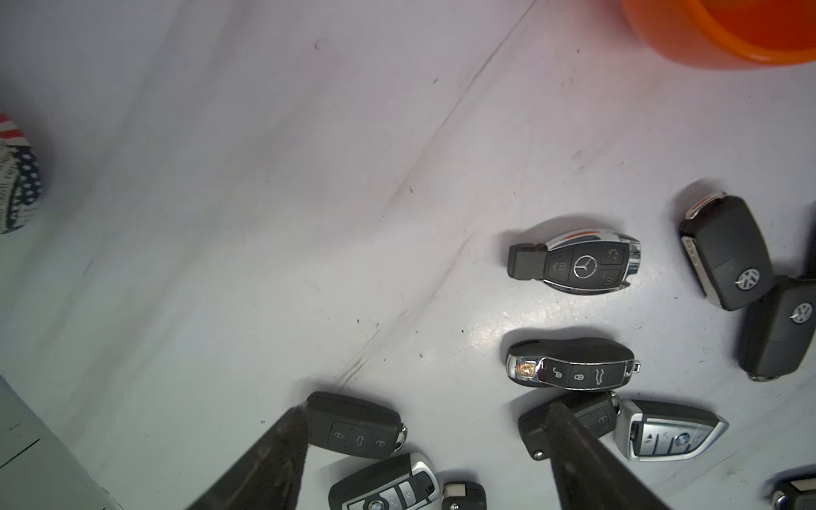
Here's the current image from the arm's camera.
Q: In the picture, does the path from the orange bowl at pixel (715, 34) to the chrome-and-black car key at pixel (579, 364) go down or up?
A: down
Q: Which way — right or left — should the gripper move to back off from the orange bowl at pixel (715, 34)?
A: left
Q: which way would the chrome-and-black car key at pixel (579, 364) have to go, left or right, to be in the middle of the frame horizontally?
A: left
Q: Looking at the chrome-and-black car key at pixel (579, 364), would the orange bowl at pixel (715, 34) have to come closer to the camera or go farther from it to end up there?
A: farther
